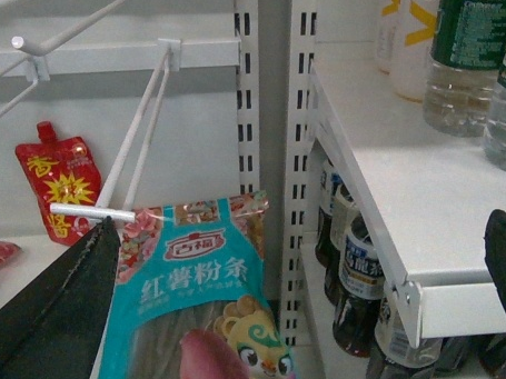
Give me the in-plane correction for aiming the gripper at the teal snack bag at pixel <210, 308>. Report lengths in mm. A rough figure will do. Left 60 mm and down 310 mm
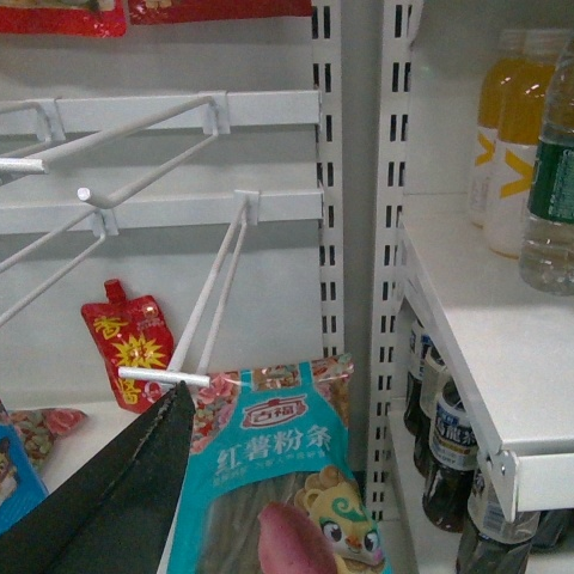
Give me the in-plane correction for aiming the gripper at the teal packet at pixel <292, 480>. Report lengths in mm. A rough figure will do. Left 60 mm and down 310 mm
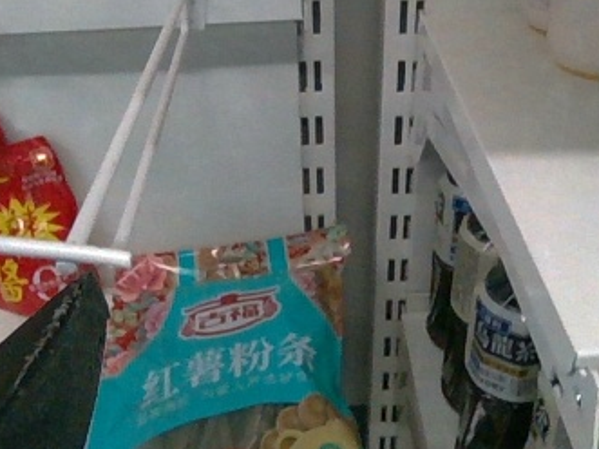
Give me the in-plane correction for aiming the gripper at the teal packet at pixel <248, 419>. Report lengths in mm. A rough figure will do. Left 65 mm and down 309 mm
